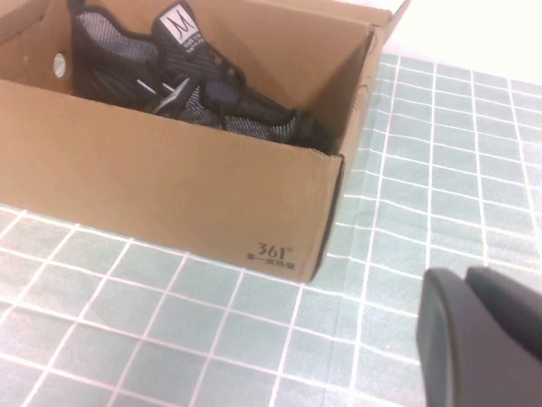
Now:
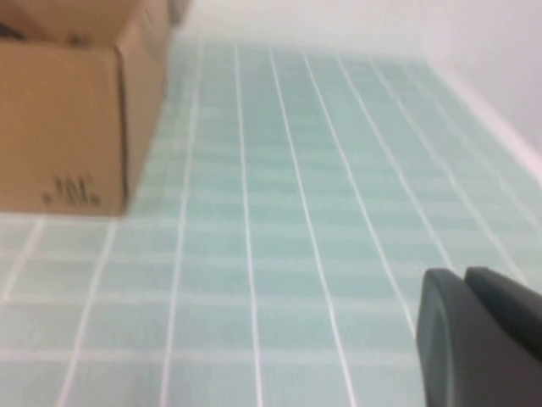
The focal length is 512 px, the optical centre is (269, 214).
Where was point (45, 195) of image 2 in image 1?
[250, 255]
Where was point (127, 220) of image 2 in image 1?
[313, 288]
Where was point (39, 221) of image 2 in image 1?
[240, 274]
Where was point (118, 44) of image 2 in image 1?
[343, 151]
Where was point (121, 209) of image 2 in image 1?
[310, 279]
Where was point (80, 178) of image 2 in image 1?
[281, 247]
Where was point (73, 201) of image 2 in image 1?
[271, 262]
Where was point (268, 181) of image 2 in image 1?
[454, 261]
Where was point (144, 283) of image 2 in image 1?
[325, 364]
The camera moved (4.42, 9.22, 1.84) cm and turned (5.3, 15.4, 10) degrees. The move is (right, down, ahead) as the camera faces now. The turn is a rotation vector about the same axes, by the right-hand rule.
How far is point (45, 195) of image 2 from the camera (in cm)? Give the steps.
Same point in image 1: (250, 255)
Lens distortion: small
Without the rotation = (250, 255) rotated by (-5.3, -15.4, -10) degrees = (119, 322)
Shift in y = 322 − 195 = 127 px
Pixels from centre = 322 − 214 = 108 px
Depth = (focal length × move down − pixels from centre × move ahead) ÷ shift = (512 × 9.22 − 108 × 1.84) ÷ 127 = (4720.64 − 198.72) ÷ 127 = 4521.92 ÷ 127 = 35.6 cm
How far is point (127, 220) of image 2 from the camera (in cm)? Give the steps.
Same point in image 1: (313, 288)
Lens distortion: small
Without the rotation = (313, 288) rotated by (-5.3, -15.4, -10) degrees = (191, 341)
Shift in y = 341 − 220 = 121 px
Pixels from centre = 341 − 214 = 127 px
Depth = (focal length × move down − pixels from centre × move ahead) ÷ shift = (512 × 9.22 − 127 × 1.84) ÷ 121 = (4720.64 − 233.68) ÷ 121 = 4486.96 ÷ 121 = 37.1 cm
